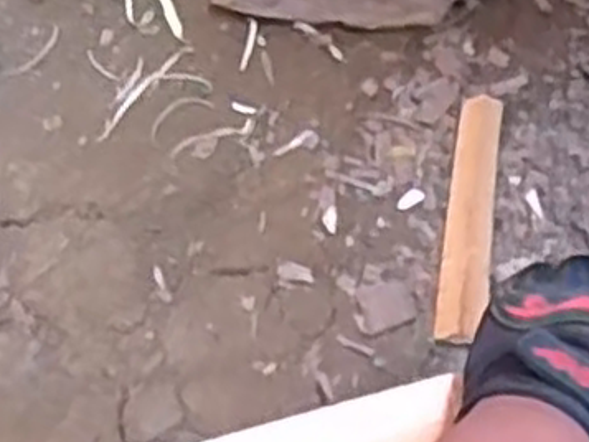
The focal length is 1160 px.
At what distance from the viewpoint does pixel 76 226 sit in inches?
32.56

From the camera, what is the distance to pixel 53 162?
2.782 ft

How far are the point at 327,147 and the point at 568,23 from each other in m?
0.20

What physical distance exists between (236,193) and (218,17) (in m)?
0.15

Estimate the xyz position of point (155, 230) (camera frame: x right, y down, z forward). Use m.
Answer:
(-0.096, 0.007, 0.824)

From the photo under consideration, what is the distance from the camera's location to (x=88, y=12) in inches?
35.36

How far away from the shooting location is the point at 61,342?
78.9cm

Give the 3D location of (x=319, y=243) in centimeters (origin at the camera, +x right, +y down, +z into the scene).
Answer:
(1.7, 1.6, 79.9)

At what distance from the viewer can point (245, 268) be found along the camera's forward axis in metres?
0.80

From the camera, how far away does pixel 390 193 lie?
2.663 ft

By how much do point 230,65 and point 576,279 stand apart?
0.44m

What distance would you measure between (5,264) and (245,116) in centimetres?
19.8

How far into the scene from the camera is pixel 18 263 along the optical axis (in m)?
0.82

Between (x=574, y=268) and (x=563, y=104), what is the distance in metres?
0.35

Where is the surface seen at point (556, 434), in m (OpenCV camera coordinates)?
(0.092, 0.075, 0.400)

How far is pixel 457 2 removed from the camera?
85.6cm

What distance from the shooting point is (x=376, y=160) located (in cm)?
82.0

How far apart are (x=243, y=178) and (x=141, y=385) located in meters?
0.16
